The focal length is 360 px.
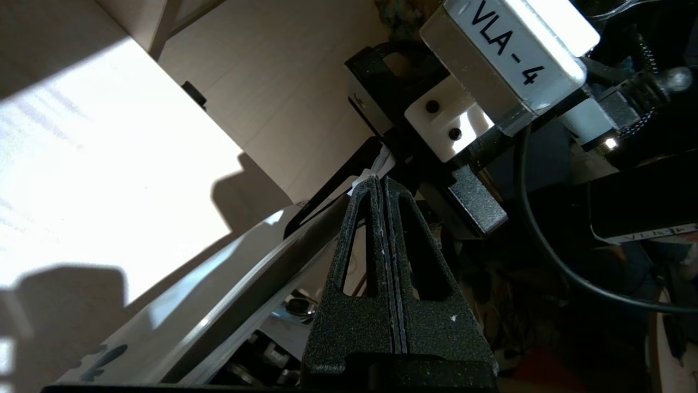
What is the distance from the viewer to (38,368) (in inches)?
8.08

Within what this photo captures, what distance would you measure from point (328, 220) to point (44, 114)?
0.219m

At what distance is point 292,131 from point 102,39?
1008 mm

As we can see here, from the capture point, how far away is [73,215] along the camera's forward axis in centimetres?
23.1

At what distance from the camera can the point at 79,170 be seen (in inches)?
9.36

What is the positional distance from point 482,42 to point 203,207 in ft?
0.813

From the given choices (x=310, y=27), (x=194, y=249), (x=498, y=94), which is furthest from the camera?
(x=310, y=27)

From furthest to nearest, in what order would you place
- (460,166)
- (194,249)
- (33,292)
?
(194,249) → (33,292) → (460,166)

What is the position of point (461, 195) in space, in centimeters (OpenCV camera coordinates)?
(5.1, -0.3, 16.5)

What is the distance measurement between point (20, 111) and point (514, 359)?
1.971 m

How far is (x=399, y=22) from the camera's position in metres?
1.722

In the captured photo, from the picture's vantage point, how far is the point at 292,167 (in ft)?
4.049

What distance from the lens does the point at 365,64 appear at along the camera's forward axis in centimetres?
17.5

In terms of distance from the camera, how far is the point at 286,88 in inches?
50.32

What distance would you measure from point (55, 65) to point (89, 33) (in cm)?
3.6

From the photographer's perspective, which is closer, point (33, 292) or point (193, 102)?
point (33, 292)

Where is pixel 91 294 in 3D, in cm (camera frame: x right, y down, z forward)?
(-16.8, 6.1, 22.7)

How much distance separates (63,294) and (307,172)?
1.065m

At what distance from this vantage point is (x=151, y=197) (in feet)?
0.861

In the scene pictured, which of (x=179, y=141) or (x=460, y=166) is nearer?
(x=460, y=166)

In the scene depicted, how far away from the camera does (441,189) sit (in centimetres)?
16.8

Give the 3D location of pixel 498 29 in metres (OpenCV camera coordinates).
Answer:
(0.039, -0.045, 0.093)

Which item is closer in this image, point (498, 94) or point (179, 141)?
point (498, 94)
